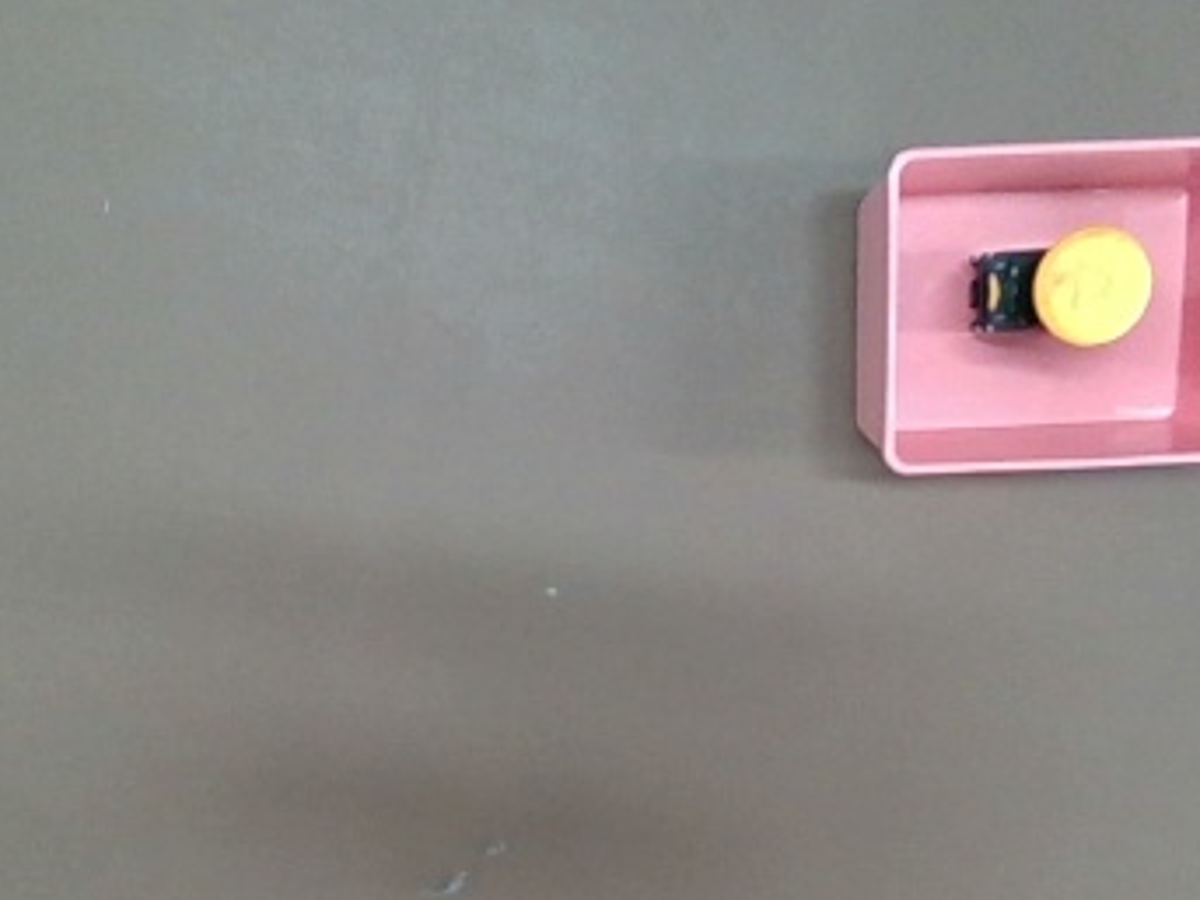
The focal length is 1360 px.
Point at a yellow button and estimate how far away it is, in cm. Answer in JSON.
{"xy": [1096, 278], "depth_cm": 45.0}
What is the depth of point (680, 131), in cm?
51.6
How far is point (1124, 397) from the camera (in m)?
0.538
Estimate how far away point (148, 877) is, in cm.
58.4
